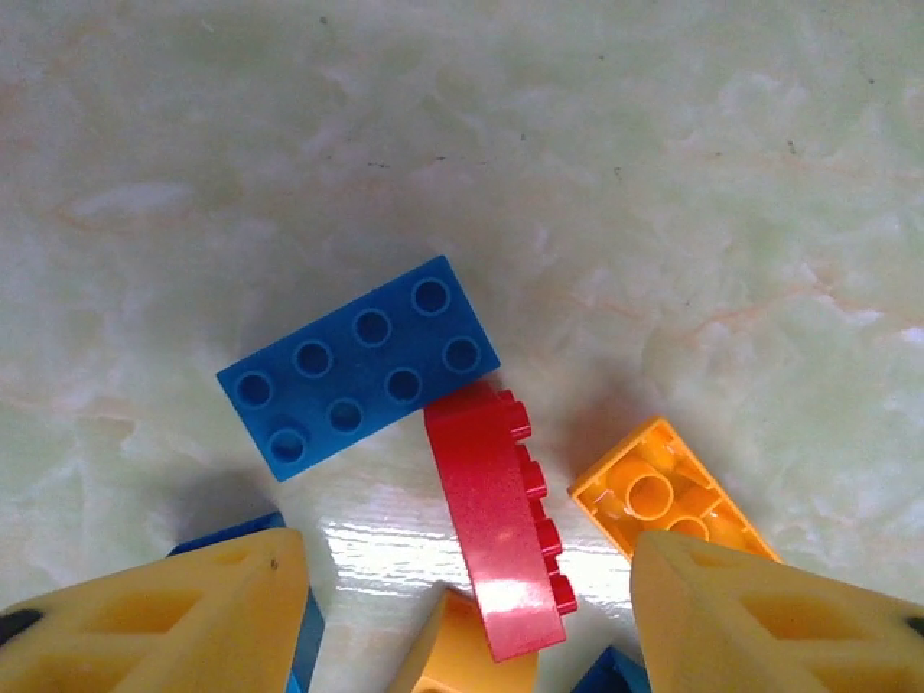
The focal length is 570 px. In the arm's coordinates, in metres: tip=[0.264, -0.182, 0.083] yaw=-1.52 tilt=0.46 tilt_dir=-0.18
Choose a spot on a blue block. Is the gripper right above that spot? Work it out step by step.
Blue block: pixel (409, 342)
Going straight down, the gripper lands at: (451, 465)
Offset right in the picture ≈ -0.010 m
Offset up in the picture ≈ 0.028 m
Picture right, in the arm's axes = (cos(yaw), sin(yaw)) = (cos(-1.52), sin(-1.52)) = (0.051, -0.999)
Picture up, in the arm's axes = (-sin(yaw), cos(yaw)) = (0.999, 0.051)
Move = offset right * picture right + offset up * picture up = -0.010 * (0.051, -0.999) + 0.028 * (0.999, 0.051) = (0.027, 0.011) m
Target = tip + move = (0.264, -0.182) + (0.027, 0.011) = (0.291, -0.171) m
Length of the move = sqrt(0.027^2 + 0.011^2) = 0.029 m
Lined up (within 0.02 m)? 0.029 >= 0.02, so no
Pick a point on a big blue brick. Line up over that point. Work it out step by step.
Big blue brick: pixel (309, 656)
Going straight down, the gripper lands at: (451, 465)
Offset right in the picture ≈ -0.036 m
Offset up in the picture ≈ -0.059 m
Picture right, in the arm's axes = (cos(yaw), sin(yaw)) = (cos(-1.52), sin(-1.52)) = (0.051, -0.999)
Picture up, in the arm's axes = (-sin(yaw), cos(yaw)) = (0.999, 0.051)
Move = offset right * picture right + offset up * picture up = -0.036 * (0.051, -0.999) + (-0.059) * (0.999, 0.051) = (-0.061, 0.033) m
Target = tip + move = (0.264, -0.182) + (-0.061, 0.033) = (0.203, -0.149) m
Length of the move = sqrt((-0.061)^2 + 0.033^2) = 0.069 m
Lined up before moving (within 0.02 m)? 0.069 >= 0.02, so no
